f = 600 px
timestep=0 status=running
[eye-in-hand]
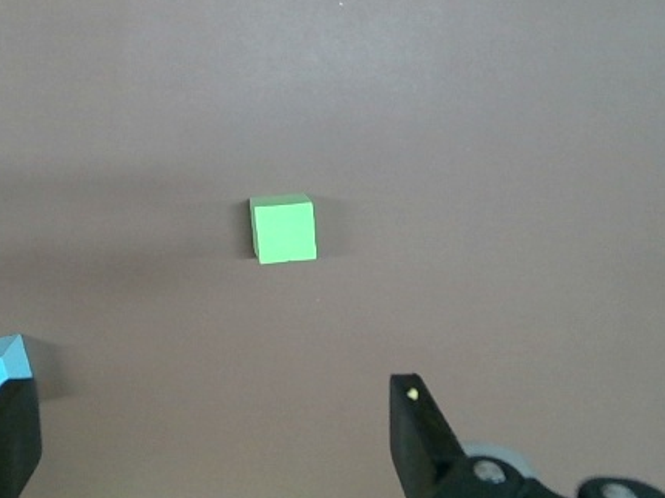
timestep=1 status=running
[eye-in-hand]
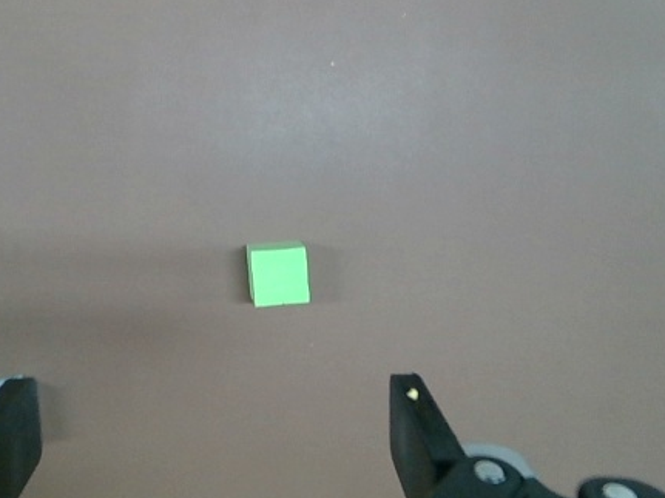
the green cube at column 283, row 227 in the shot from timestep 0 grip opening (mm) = 64
